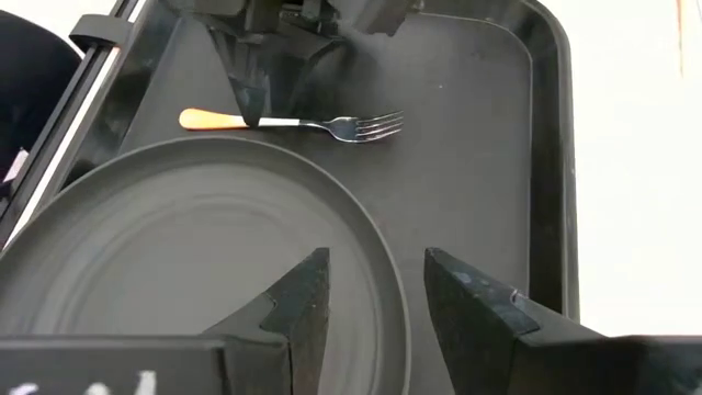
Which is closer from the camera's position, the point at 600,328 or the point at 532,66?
the point at 600,328

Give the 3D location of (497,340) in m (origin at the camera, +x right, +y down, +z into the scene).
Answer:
(0.027, 0.026, 0.064)

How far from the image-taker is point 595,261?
0.793ft

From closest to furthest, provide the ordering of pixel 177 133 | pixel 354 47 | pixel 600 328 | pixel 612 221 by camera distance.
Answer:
pixel 600 328, pixel 612 221, pixel 177 133, pixel 354 47

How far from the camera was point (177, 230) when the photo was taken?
0.248 meters

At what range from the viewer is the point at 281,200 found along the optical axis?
0.821 ft

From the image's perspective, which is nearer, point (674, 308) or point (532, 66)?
point (674, 308)

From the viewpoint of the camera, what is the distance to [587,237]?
0.813ft

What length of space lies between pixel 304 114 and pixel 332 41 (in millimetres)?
61

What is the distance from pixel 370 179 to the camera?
0.872ft

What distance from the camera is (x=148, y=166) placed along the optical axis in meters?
0.250

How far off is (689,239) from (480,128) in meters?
0.162

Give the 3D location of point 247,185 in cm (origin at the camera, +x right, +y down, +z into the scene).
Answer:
(-7.3, -0.9, 25.5)

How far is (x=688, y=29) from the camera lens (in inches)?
12.09

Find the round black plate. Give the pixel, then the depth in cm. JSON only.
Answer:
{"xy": [187, 274], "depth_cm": 23.8}

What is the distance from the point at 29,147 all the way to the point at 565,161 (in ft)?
1.363

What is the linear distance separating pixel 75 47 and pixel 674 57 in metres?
0.530

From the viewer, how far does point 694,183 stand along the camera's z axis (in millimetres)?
259
